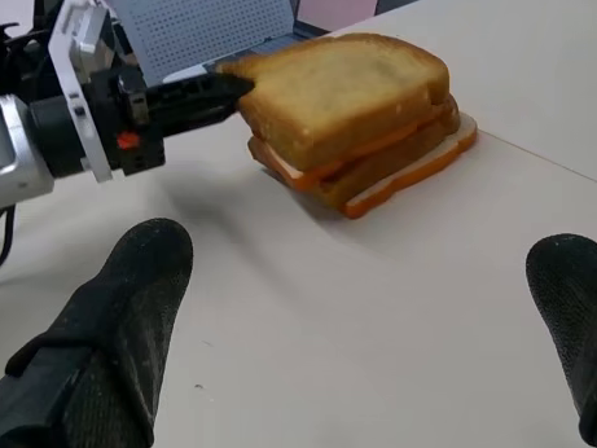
Q1. how far is it pixel (228, 288) to pixel (310, 417)
[cm] Digits only.
A1. 10.9

Q2. depth check: pixel (112, 157) vs pixel (563, 319), which is farther
A2. pixel (112, 157)

Q3. What's the distance to pixel (403, 128) from the camera position? [cm] Digits only.
A3. 34.5

Q4. Where along the depth axis is pixel (310, 417), counting from the camera? [cm] Digits only.
A4. 22.2

Q5. What depth does the camera see pixel (342, 80) at? [cm] Digits only.
A5. 35.8

